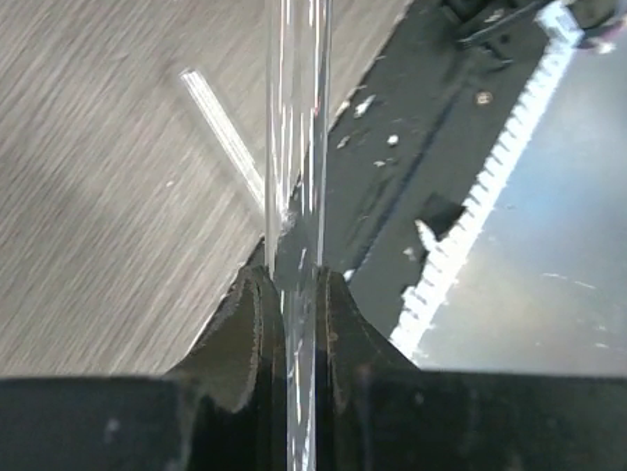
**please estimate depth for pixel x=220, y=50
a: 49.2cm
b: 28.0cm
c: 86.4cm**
b: 28.0cm

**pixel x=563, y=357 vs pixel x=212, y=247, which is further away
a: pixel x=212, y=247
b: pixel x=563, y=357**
b: pixel x=563, y=357

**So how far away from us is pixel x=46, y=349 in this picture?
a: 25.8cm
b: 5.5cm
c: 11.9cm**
a: 25.8cm

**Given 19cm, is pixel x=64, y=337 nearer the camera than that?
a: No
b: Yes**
a: No

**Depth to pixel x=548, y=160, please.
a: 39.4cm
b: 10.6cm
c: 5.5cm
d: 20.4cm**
a: 39.4cm

